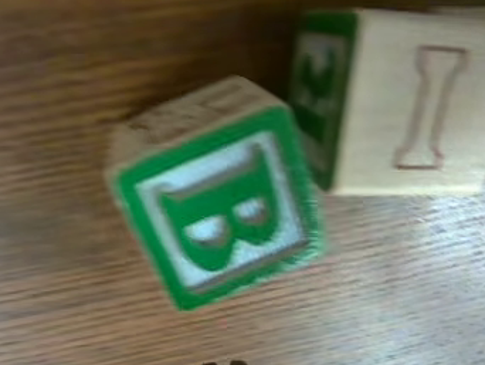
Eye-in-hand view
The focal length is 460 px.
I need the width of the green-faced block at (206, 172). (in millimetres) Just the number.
30
